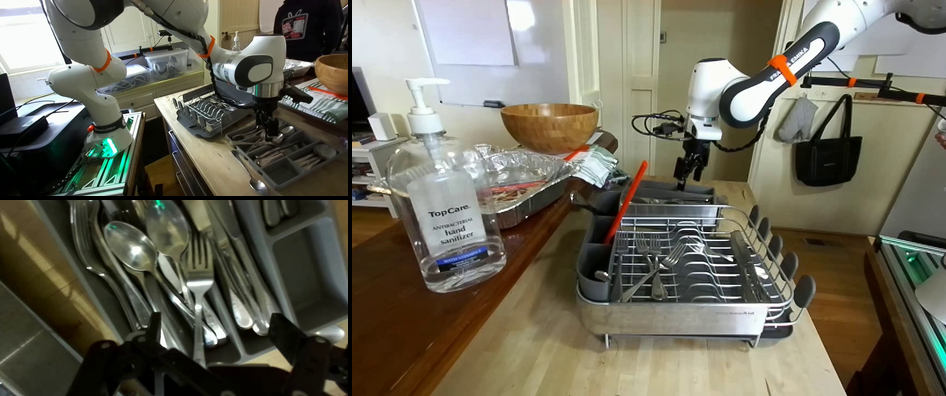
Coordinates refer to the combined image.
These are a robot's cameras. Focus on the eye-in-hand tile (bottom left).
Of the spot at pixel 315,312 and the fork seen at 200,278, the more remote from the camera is the spot at pixel 315,312.
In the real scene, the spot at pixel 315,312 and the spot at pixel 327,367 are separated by 19.5cm, point to point.
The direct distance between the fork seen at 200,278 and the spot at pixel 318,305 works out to 16.4cm.
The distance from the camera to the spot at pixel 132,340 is 11.3cm.
